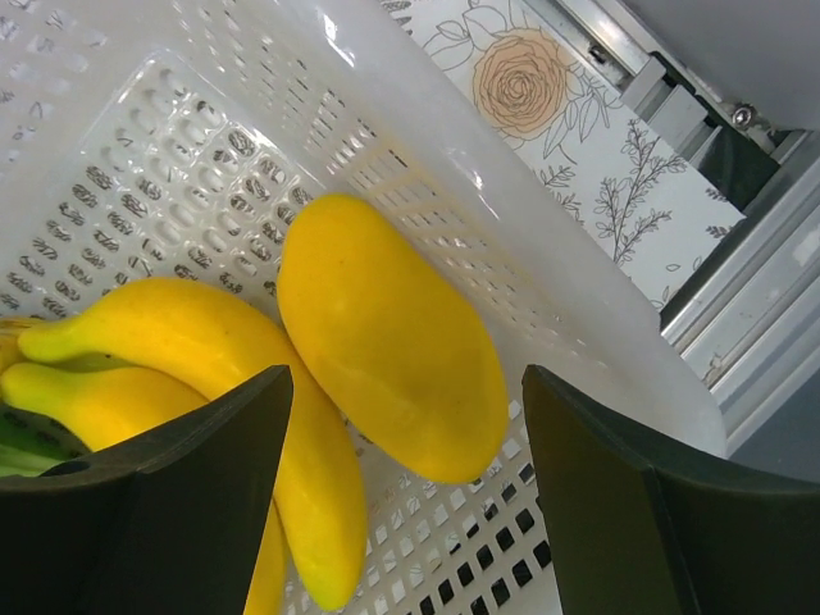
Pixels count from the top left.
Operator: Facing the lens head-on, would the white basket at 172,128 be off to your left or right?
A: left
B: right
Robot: B
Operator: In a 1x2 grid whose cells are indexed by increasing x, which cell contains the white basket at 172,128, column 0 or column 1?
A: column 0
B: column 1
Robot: A
